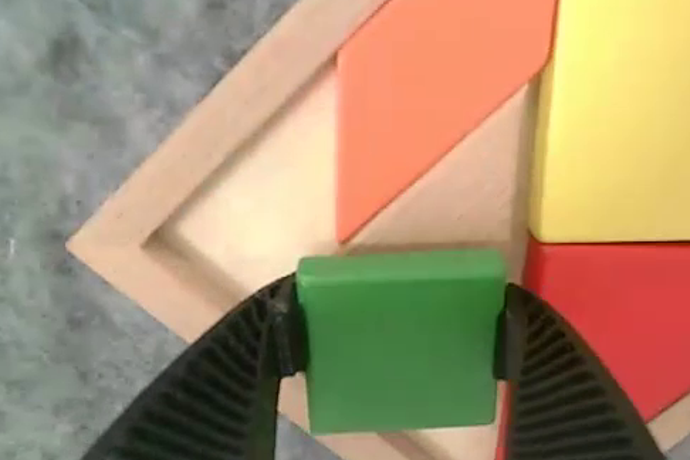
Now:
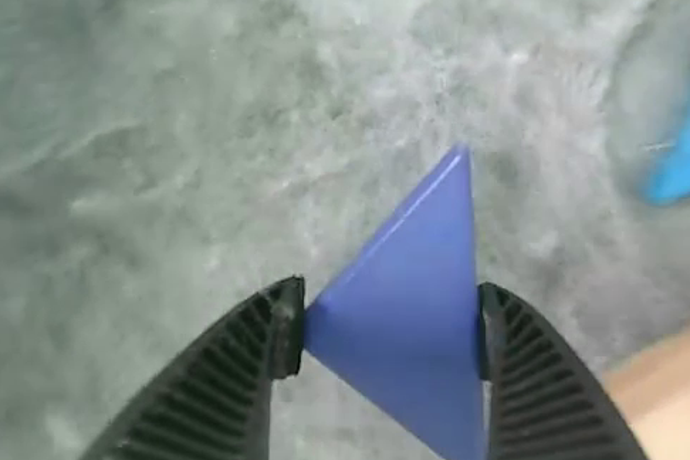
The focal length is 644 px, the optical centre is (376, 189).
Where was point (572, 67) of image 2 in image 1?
out of view
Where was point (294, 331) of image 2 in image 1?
on the gripper
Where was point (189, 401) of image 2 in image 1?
on the gripper
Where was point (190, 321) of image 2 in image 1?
out of view
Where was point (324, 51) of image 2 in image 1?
out of view
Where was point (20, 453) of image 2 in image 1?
out of view
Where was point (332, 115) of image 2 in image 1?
out of view
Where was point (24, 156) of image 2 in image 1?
out of view
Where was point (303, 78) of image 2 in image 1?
out of view
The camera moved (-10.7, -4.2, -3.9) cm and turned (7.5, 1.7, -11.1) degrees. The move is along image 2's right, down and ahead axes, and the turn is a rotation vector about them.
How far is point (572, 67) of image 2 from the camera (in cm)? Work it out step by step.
Match in image 1: out of view, so can't triangulate
Depth by eye: about 14.1 cm
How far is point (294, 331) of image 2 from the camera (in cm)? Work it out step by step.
Match in image 1: it moves with the camera, so can't triangulate
Depth by eye: about 11.0 cm
